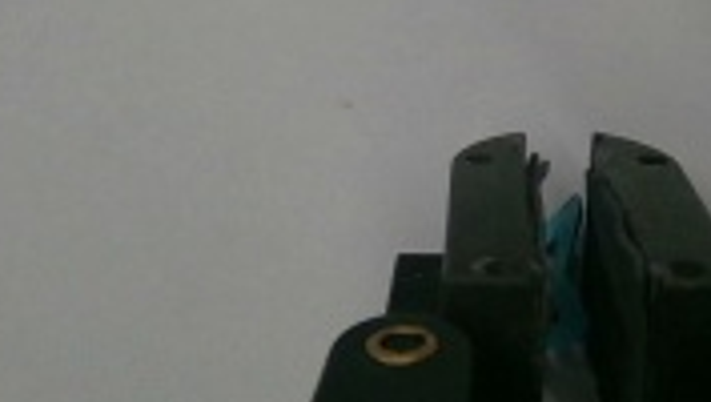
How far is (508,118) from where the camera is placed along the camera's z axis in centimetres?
12.2

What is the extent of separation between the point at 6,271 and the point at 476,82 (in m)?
0.073

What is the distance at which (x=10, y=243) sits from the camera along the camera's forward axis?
0.444ft

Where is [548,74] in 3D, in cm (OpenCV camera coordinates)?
(2.8, -1.8, 12.3)

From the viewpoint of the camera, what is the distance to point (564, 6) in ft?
0.413

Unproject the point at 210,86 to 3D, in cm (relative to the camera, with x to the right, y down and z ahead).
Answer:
(-2.1, -1.8, 13.7)

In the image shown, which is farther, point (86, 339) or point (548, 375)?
point (86, 339)

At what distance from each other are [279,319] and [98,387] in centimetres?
2.6

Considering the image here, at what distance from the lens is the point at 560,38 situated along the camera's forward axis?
0.124m

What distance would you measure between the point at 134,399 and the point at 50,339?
1.6 cm

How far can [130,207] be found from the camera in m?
0.132

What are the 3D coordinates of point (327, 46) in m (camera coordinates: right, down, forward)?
(-0.004, -0.024, 0.134)

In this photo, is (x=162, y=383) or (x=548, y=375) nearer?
(x=548, y=375)

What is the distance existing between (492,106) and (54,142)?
0.067 metres

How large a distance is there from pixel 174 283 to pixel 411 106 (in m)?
0.041

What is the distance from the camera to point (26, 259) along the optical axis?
0.134 metres

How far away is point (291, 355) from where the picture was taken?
118 mm

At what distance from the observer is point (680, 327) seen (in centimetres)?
6.7

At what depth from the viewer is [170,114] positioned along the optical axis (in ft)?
0.448
